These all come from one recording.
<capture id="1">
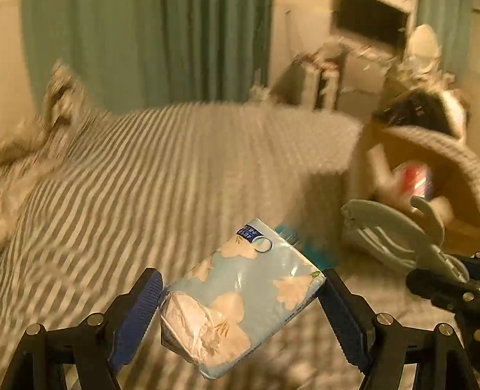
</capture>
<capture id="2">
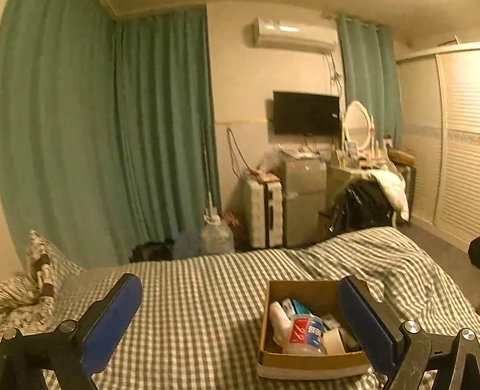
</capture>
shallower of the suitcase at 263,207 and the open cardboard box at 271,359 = The open cardboard box
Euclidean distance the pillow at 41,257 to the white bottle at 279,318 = 637 mm
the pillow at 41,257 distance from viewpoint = 472 mm
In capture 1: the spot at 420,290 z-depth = 107 mm
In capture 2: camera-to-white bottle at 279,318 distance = 410 mm
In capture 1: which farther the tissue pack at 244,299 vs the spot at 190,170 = The spot at 190,170
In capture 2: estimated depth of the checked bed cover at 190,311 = 521 mm
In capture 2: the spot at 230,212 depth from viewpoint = 2337 mm
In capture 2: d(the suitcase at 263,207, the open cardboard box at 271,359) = 1641 mm
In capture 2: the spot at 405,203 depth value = 1212 mm
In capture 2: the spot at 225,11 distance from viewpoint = 1884 mm
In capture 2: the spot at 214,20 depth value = 1904 mm
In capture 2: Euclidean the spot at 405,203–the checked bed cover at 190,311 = 1366 mm
